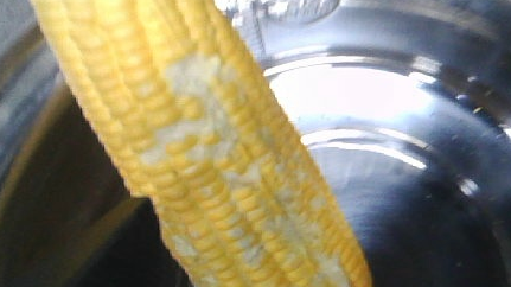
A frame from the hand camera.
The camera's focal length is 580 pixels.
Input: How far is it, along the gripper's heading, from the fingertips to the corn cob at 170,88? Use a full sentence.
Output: Ignoring sideways offset, the corn cob at 170,88 is ahead of the fingertips along the gripper's pointing direction by 13 millimetres.
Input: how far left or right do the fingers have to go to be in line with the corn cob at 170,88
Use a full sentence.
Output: Measured left/right from the fingertips, the corn cob at 170,88 sits 36 millimetres left.
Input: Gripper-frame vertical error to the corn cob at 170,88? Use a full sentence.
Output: The up/down offset of the corn cob at 170,88 from the tool axis, in the gripper's frame, is 26 millimetres up.
